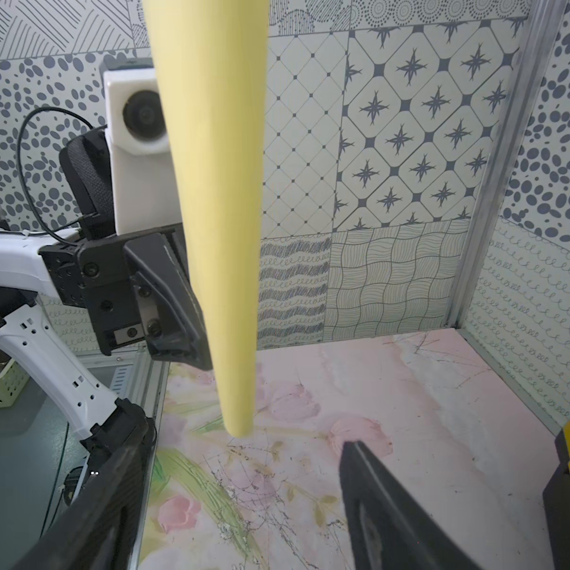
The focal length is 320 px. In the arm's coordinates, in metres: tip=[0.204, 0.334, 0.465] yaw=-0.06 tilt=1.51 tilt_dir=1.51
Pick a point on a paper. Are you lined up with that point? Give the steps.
Paper: at (221, 115)
Going straight down, the gripper lands: below the image
Error right in the image ≈ -0.002 m
Error up in the image ≈ 0.018 m
Image right, in the arm's axes = (cos(yaw), sin(yaw)) = (cos(-0.06), sin(-0.06)) = (0.998, -0.060)
Image up, in the arm's axes = (-sin(yaw), cos(yaw)) = (0.060, 0.998)
Move = error right × image right + error up × image up = -0.002 × (0.998, -0.060) + 0.018 × (0.060, 0.998) = (-0.001, 0.018) m
New position = tip + move = (0.204, 0.334) + (-0.001, 0.018) = (0.203, 0.352) m
Distance to move = √((-0.001)² + 0.018²) = 0.018 m
Lined up (within 0.02 m)? 0.018 < 0.02, so yes
